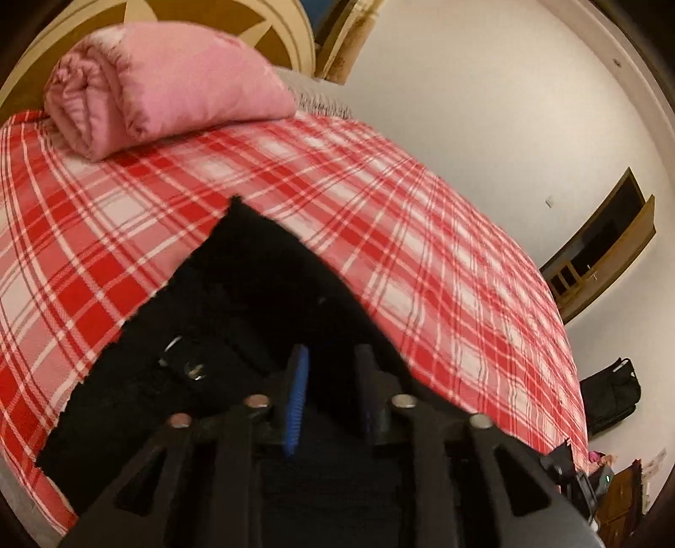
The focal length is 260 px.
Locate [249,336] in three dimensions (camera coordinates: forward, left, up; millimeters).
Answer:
(169, 55, -34)

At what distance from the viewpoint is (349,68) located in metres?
1.05

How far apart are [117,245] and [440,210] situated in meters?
0.68

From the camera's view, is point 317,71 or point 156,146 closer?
point 156,146

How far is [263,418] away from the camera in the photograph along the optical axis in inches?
2.82

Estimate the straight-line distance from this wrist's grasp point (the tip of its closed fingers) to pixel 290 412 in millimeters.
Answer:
59

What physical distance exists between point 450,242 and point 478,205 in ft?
4.71

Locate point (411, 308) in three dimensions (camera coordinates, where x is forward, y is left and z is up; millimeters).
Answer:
(299, -97, -27)

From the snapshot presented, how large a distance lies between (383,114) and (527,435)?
5.658ft

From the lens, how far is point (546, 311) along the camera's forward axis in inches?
26.49

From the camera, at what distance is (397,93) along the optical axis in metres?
1.24

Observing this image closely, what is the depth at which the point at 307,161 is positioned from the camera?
0.42m

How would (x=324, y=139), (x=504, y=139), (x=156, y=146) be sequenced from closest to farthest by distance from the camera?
1. (x=156, y=146)
2. (x=324, y=139)
3. (x=504, y=139)

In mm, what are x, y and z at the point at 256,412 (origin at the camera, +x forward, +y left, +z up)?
(71, 23, -39)

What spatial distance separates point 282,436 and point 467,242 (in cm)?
65.8

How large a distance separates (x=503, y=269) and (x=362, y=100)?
135.6 cm

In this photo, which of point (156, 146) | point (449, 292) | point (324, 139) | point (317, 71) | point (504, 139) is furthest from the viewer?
point (504, 139)

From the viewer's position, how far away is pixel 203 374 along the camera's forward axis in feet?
0.46

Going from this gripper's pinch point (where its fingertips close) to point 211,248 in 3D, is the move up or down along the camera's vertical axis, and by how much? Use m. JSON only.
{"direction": "up", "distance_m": 0.065}

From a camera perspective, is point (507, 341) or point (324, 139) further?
point (324, 139)

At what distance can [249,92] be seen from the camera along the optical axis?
1.111ft

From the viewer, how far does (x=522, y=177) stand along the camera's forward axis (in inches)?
53.40

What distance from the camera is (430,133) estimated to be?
1.38m

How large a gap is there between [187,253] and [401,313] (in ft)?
0.75

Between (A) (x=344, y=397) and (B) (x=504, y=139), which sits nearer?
(A) (x=344, y=397)

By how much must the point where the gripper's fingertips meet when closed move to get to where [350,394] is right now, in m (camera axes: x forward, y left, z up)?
(0.041, -0.015, -0.042)

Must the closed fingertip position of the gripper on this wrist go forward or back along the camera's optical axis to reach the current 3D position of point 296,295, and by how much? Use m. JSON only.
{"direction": "forward", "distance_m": 0.049}
